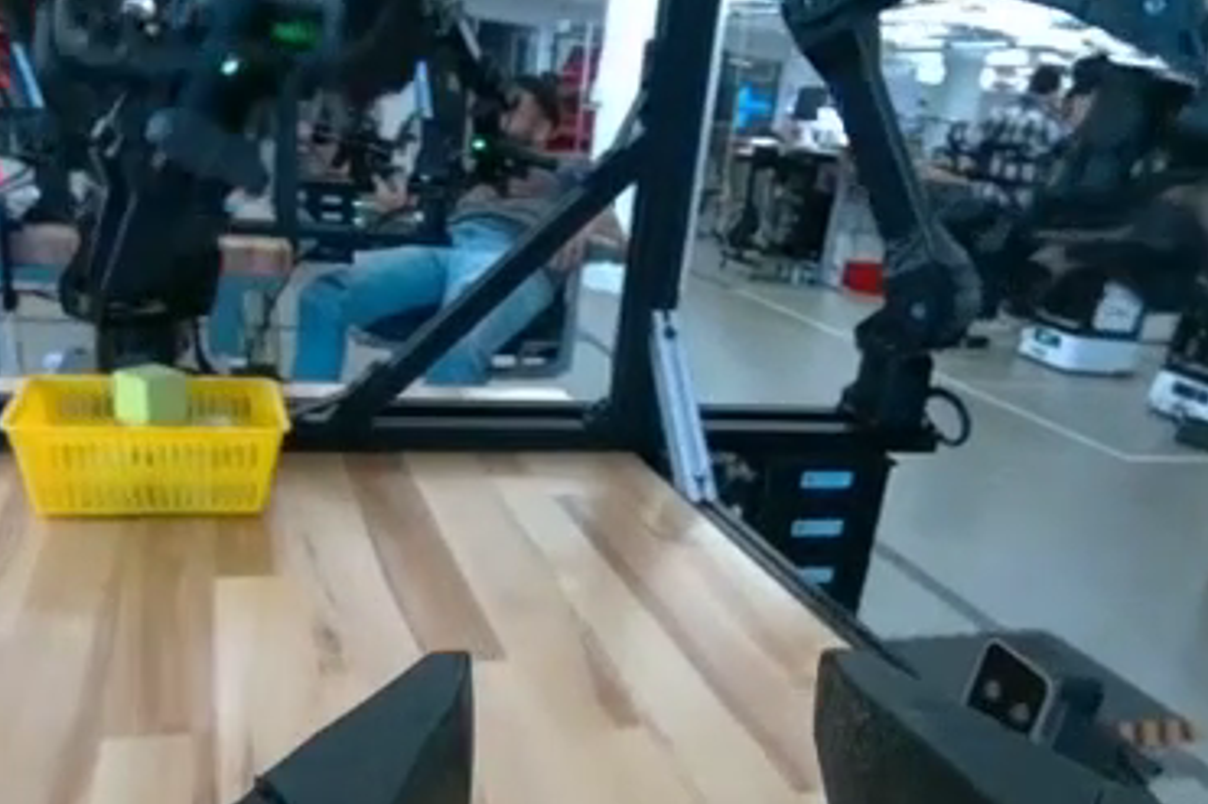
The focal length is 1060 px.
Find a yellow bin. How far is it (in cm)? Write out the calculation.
Location: (105, 467)
Opposite edges: (11, 447), (278, 447)
Size in the image = 278 - 11 = 267 px
Physical size ≈ 14.2 cm
Distance = focal length · physical size / size in the image = 1060 · 14.2 / 267 = 56.4 cm
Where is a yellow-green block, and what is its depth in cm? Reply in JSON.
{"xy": [148, 382], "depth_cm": 62.0}
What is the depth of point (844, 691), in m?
0.098
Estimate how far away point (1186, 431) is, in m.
4.749
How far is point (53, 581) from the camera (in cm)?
53.1
